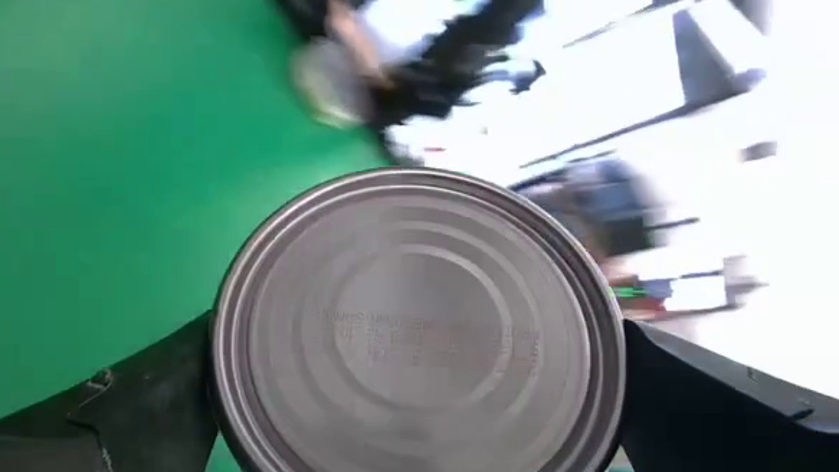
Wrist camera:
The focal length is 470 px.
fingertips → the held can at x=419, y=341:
1.6 centimeters
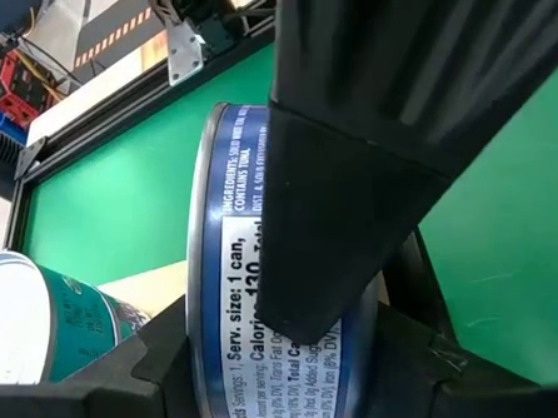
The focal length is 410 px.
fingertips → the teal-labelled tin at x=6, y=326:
9.4 centimeters
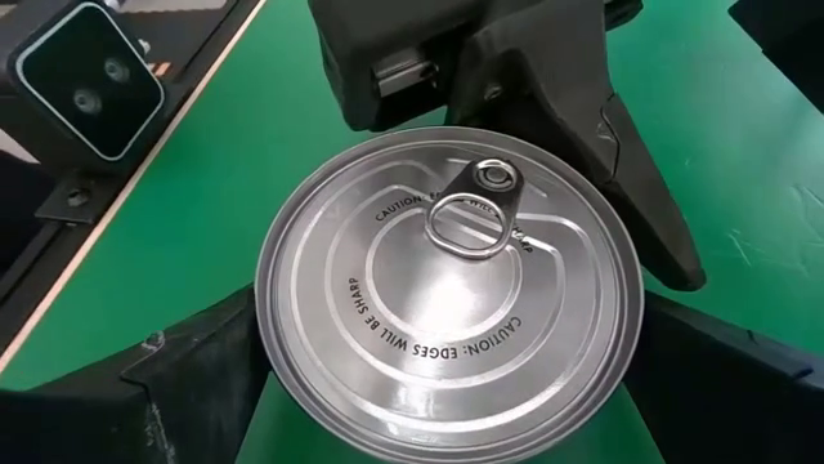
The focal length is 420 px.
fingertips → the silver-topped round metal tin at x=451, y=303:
1.5 centimeters
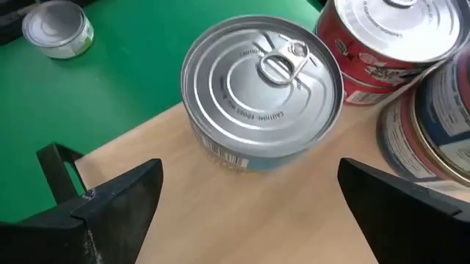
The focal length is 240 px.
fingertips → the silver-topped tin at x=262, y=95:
4.1 centimeters
